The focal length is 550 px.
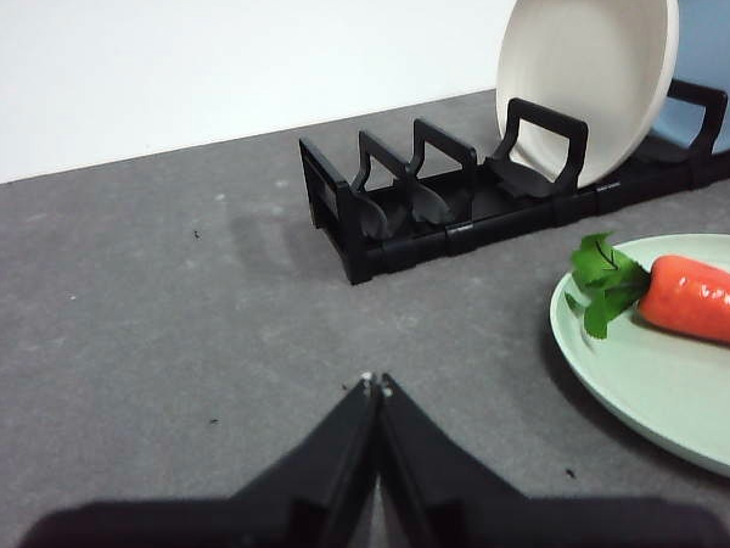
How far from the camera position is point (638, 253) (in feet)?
1.16

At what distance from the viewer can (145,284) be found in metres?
0.43

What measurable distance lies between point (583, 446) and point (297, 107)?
620 millimetres

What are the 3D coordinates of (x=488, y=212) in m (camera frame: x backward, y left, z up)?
(-0.468, -0.105, 0.052)

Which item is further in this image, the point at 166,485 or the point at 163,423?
the point at 163,423

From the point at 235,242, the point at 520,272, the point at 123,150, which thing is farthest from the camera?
the point at 123,150

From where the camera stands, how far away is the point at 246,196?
565 millimetres

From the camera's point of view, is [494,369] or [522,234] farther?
[522,234]

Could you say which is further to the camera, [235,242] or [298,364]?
[235,242]

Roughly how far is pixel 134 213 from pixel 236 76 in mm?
257

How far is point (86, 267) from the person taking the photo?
0.47 metres

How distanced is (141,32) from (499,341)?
1.876 feet

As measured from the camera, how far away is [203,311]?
39.2cm

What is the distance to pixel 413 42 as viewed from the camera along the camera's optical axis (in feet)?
2.54

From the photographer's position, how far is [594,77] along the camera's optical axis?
0.45m

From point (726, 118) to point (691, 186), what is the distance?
67 millimetres

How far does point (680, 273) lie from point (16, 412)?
1.259ft

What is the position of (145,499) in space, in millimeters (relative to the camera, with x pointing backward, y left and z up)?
(-262, 103, -106)

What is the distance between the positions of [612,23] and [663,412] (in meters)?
0.31

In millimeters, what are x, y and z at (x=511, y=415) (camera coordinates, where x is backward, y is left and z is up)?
(-281, -75, -73)

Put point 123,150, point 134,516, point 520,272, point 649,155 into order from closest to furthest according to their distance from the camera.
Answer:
point 134,516
point 520,272
point 649,155
point 123,150

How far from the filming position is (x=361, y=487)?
103 millimetres

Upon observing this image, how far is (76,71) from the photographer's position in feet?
2.14
